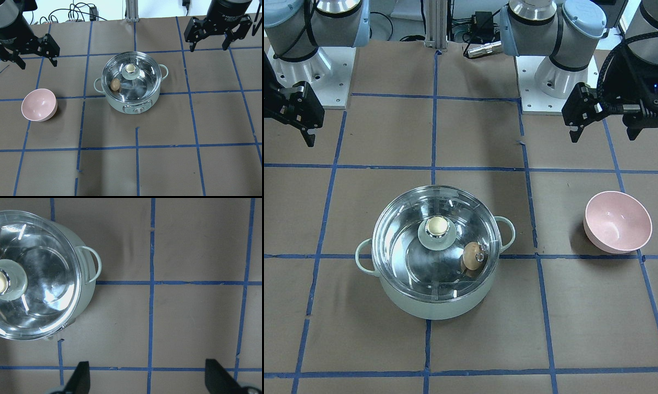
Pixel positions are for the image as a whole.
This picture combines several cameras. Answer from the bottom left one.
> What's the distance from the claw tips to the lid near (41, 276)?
~38.1cm
